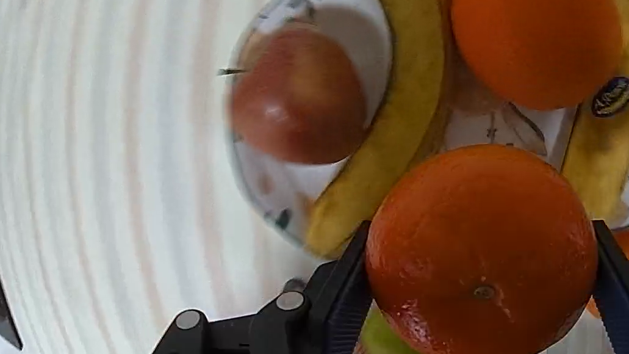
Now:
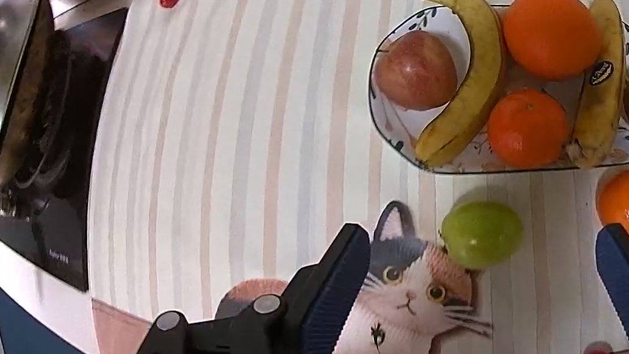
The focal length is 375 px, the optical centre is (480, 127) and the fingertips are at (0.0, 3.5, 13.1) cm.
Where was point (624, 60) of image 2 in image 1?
out of view
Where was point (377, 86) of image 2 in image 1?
[236, 125]
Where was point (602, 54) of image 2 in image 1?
[618, 65]
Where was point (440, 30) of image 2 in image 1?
[344, 2]
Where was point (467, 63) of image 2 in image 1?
[385, 73]
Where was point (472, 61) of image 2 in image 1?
[393, 71]
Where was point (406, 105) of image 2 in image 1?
[278, 156]
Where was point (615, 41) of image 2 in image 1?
out of view
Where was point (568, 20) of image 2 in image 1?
[564, 2]
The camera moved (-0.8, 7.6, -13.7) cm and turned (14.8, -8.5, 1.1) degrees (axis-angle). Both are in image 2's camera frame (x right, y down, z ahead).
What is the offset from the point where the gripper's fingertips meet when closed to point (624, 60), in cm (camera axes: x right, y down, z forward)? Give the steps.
Same point in image 1: out of view, so can't triangulate
Depth by eye ≈ 31.2 cm
Right of the camera ≈ 12.8 cm
Down from the camera ≈ -5.9 cm
From the fingertips = (right, down, depth) − fingertips = (12.8, -5.9, 31.2) − (0.0, 3.5, 13.1) = (12.8, -9.4, 18.1) cm
Between the fingers? no
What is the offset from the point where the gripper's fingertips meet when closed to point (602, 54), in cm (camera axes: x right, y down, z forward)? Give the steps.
Same point in image 1: (618, 65)
Lens distortion: small
Without the rotation = (618, 65) rotated by (-14.8, 8.5, -1.1) degrees = (683, 158)
Parallax in y = 158 − 54 = 104 px
Pixels from centre = 158 − 127 = 31 px
Depth = (focal length × move down − pixels from centre × move ahead) ÷ parallax = (375 × 7.6 − 31 × (-13.7)) ÷ 104 = (2850 − (-424.7)) ÷ 104 = 3274.7 ÷ 104 = 31.5 cm
Right of the camera ≈ 10.8 cm
Down from the camera ≈ -6.4 cm
From the fingertips = (right, down, depth) − fingertips = (10.8, -6.4, 31.5) − (0.0, 3.5, 13.1) = (10.8, -9.9, 18.4) cm
Between the fingers? no
